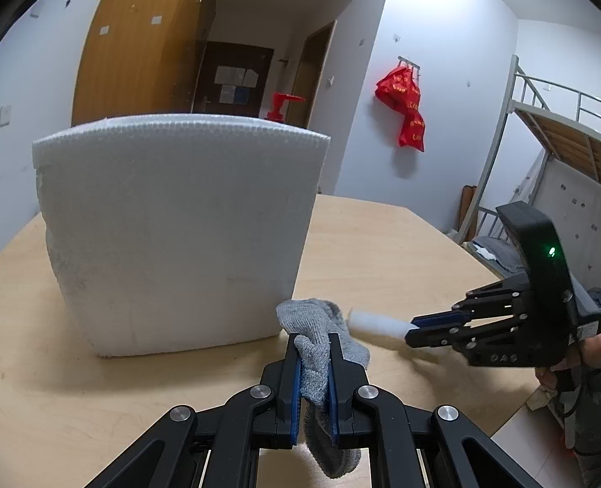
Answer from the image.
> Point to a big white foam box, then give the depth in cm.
[175, 242], 13.4 centimeters
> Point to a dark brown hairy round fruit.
I don't see a dark brown hairy round fruit.
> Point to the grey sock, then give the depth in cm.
[319, 360], 9.1 centimeters
